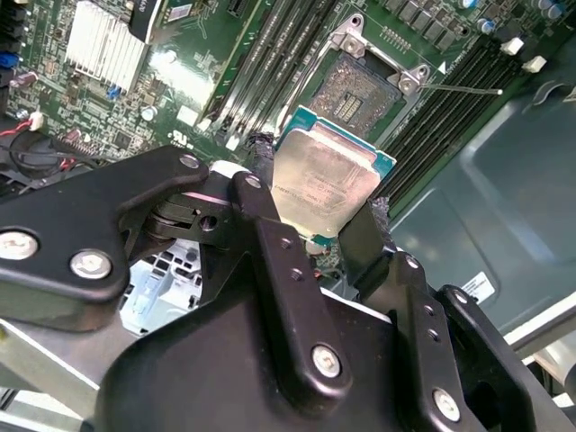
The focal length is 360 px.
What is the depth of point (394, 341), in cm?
8.6
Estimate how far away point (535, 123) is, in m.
0.220
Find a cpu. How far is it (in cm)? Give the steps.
Position in the image: (328, 172)
Opposite edges: (275, 151), (361, 205)
Size in the image = √((361 − 275)² + (205 − 151)²) = 102 px
Actual size ≈ 4.2 cm
Distance = focal length × actual size / size in the image = 360 × 4.2 / 102 = 14.8 cm
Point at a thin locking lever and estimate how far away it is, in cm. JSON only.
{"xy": [463, 89], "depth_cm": 23.8}
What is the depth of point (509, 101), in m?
0.245
